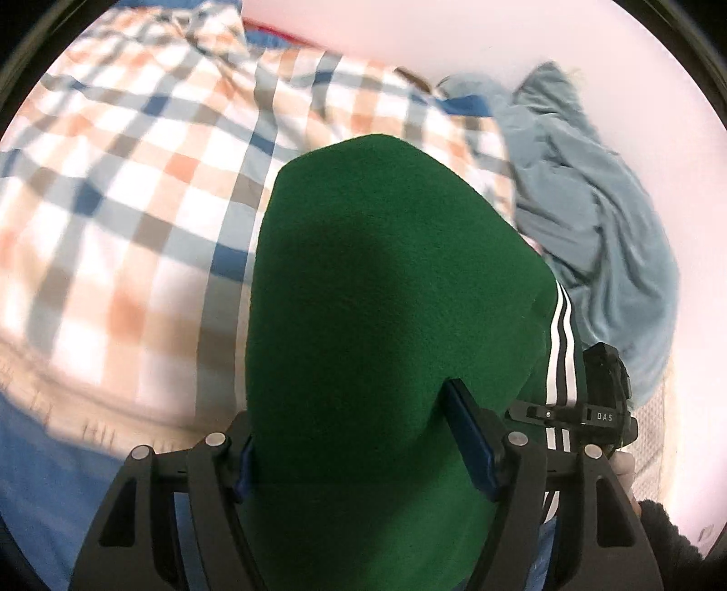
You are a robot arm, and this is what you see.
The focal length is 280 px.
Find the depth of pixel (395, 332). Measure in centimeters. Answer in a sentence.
The depth is 8.4 centimeters.
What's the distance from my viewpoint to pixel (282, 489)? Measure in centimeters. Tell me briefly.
Somewhere near 7.4 centimeters.
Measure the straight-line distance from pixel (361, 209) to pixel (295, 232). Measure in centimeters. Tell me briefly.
About 2.1 centimeters apart.
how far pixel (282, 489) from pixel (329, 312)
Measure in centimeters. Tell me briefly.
Around 6.1 centimeters, point to point.
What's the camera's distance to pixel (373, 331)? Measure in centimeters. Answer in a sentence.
It's 8.1 centimeters away.
